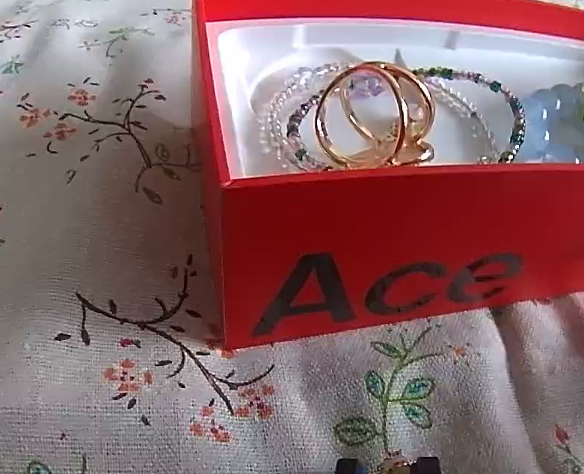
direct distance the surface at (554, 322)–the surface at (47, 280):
147 millimeters
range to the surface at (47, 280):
136 millimeters
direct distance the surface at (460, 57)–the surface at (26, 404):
168 millimeters
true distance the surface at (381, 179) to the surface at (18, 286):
97 millimeters
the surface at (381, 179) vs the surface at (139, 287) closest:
the surface at (381, 179)
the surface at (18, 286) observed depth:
133 millimeters
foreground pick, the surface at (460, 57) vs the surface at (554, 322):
the surface at (554, 322)
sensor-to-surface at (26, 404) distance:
111 millimeters
